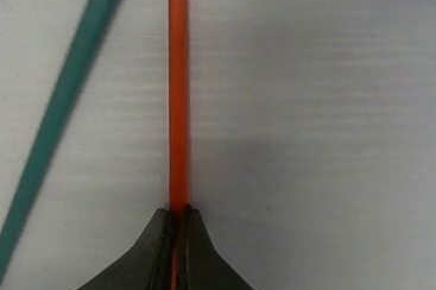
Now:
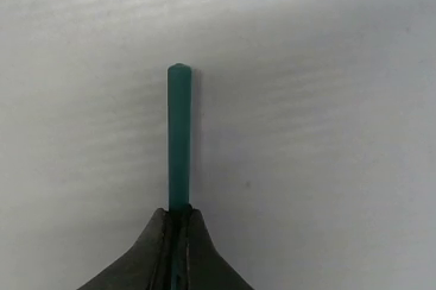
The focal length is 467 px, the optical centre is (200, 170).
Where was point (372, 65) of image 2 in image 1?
[429, 104]
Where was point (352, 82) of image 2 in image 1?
[402, 118]
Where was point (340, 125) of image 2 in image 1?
[379, 161]
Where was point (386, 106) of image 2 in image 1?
[435, 149]
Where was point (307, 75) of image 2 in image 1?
[353, 102]
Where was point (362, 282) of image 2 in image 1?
out of view
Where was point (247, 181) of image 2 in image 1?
[268, 201]
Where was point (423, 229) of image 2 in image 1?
out of view
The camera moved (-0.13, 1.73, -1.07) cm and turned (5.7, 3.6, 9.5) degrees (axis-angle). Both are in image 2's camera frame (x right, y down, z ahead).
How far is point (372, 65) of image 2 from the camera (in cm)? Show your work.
In image 1: (429, 104)
Lens distortion: small
Corrected for the turn = (429, 104) rotated by (-5.7, -3.6, -9.5) degrees = (382, 119)
Parallax in y = 119 - 65 = 54 px
Pixels from centre = 119 - 170 = -51 px
Depth = (focal length · move down - pixels from centre · move ahead) / parallax = (467 · 1.73 - (-51) · (-1.07)) / 54 = (807.91 - 54.57) / 54 = 753.34 / 54 = 14.0 cm
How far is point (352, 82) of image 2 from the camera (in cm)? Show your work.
In image 1: (402, 118)
Lens distortion: small
Corrected for the turn = (402, 118) rotated by (-5.7, -3.6, -9.5) degrees = (359, 136)
Parallax in y = 136 - 82 = 54 px
Pixels from centre = 136 - 170 = -34 px
Depth = (focal length · move down - pixels from centre · move ahead) / parallax = (467 · 1.73 - (-34) · (-1.07)) / 54 = (807.91 - 36.38) / 54 = 771.53 / 54 = 14.3 cm
